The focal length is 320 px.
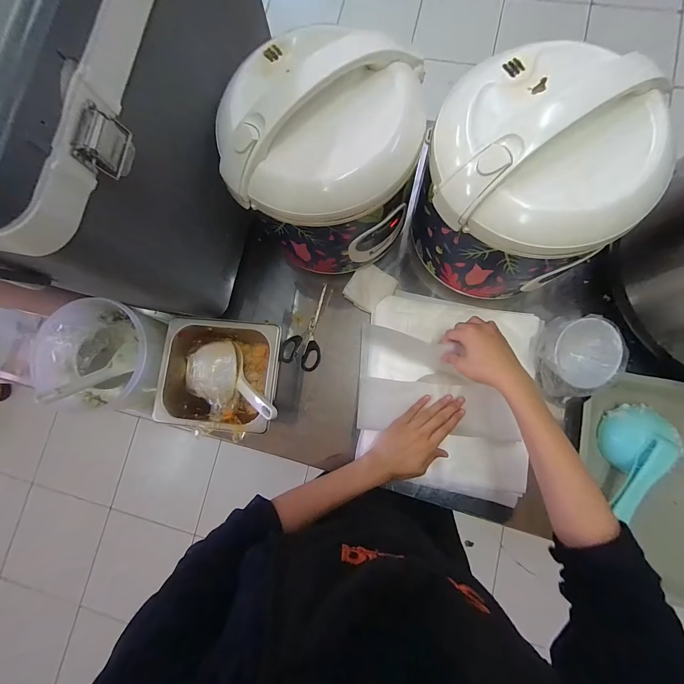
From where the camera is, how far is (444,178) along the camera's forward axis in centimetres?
35.2

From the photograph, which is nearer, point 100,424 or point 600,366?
point 600,366

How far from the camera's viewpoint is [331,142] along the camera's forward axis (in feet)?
1.158

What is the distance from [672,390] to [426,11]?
2.133m

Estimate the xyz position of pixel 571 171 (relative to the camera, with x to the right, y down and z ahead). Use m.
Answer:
(0.238, -0.177, 0.331)

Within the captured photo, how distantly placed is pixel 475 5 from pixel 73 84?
7.416 ft

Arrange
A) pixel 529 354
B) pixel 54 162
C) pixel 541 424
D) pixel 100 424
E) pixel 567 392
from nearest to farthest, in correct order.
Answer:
pixel 54 162 < pixel 541 424 < pixel 567 392 < pixel 529 354 < pixel 100 424

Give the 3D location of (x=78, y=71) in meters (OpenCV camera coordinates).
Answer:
(-0.196, -0.201, 0.237)

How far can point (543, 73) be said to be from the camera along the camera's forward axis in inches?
13.53

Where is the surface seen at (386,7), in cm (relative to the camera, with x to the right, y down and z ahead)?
(22.6, -171.3, 163.4)

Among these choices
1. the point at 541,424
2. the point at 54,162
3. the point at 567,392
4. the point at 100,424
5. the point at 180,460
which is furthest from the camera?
the point at 180,460

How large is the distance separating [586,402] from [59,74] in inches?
27.05

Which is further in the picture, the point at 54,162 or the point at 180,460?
the point at 180,460

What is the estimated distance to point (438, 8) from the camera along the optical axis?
1.648m

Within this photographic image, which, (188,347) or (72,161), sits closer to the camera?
(72,161)

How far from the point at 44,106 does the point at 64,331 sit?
32.7 cm

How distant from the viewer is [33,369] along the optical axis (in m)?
0.461

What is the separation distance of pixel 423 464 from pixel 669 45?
7.603 feet

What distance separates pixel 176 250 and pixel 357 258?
0.257 meters

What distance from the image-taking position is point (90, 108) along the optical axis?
250 mm

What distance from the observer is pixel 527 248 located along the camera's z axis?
0.357 meters

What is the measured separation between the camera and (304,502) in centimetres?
41.7

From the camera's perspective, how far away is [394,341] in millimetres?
537
